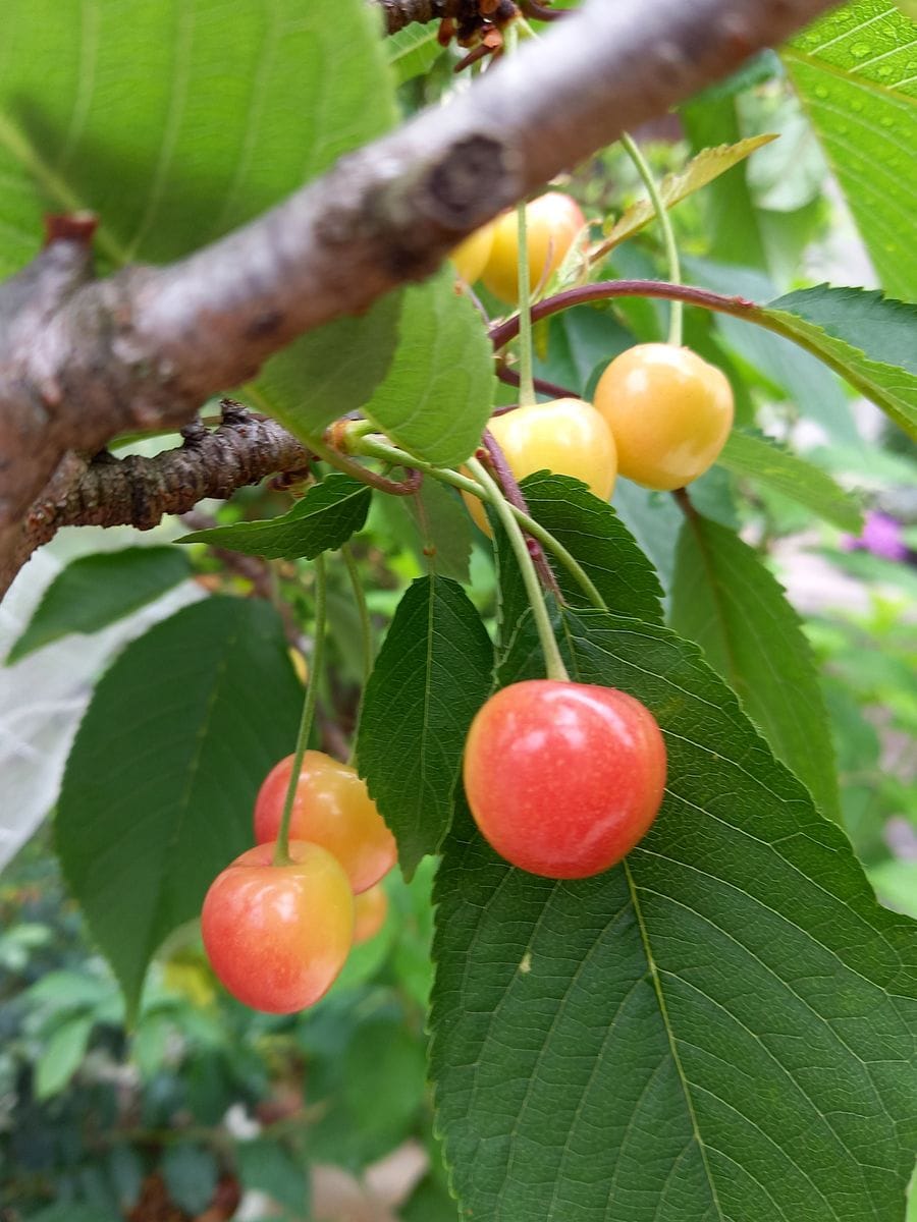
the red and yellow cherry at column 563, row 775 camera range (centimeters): 13.4
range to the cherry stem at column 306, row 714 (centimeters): 17.0
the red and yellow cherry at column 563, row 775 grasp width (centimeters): 2.0
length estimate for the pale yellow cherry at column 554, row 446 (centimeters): 1.9
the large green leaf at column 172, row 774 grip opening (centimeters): 3.2
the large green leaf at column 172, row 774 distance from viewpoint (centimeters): 23.5
